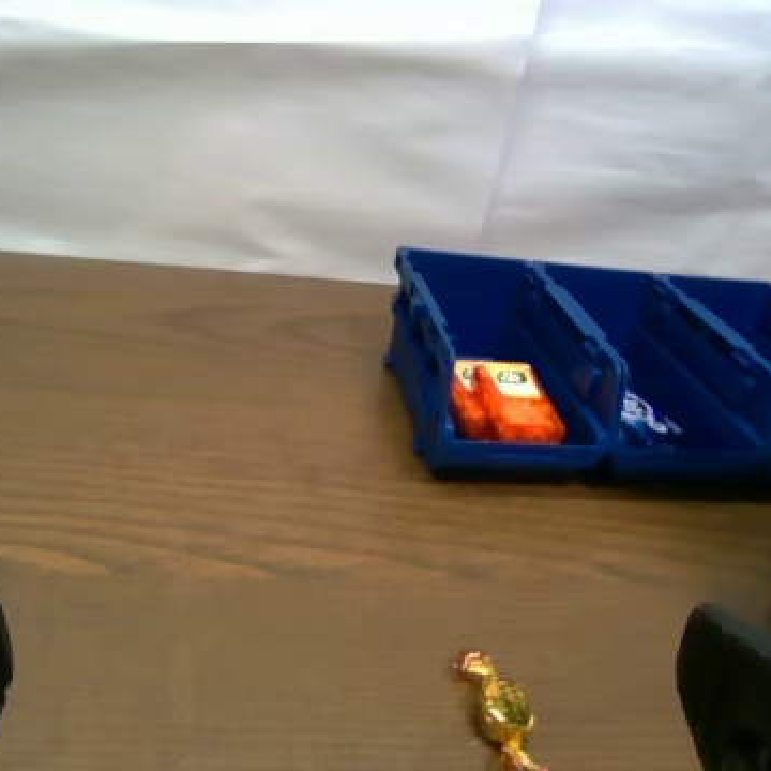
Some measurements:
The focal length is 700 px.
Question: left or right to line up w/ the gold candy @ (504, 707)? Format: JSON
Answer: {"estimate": "right"}

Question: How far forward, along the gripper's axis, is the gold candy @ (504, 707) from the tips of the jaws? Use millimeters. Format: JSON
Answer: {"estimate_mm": 116}

